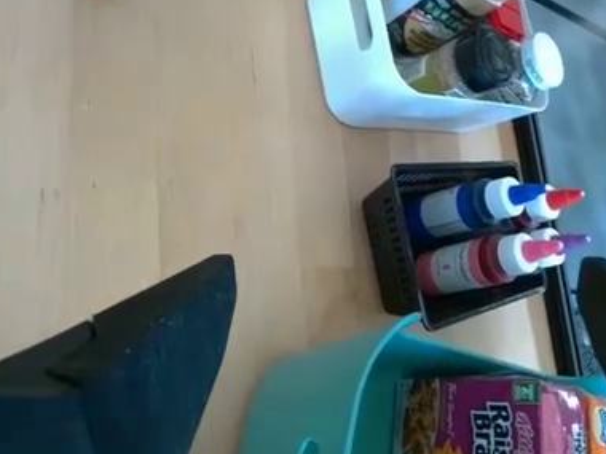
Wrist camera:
gripper tip distance to the black lid at (x=485, y=51): 28.4 centimetres
alignment offset from the tool axis to the teal basket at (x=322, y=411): left: 2.9 centimetres, down: 11.4 centimetres
the teal basket forward separation from the fingertips along the gripper's axis: 8.2 centimetres
